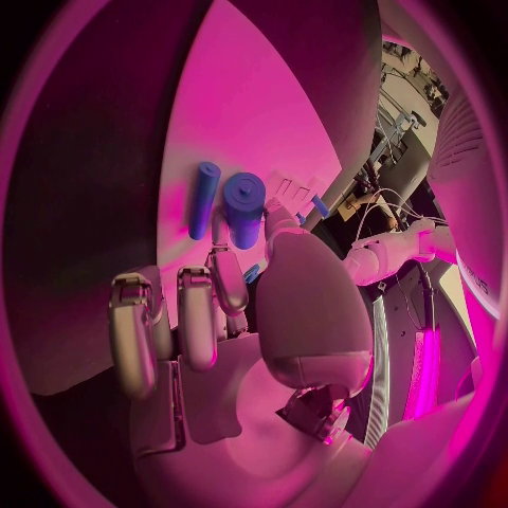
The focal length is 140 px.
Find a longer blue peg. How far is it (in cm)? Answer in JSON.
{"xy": [203, 200], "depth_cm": 8.8}
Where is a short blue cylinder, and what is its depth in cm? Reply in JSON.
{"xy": [245, 210], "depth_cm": 11.1}
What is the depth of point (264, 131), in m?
0.097
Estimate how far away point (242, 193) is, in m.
0.111
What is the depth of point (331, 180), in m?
0.304
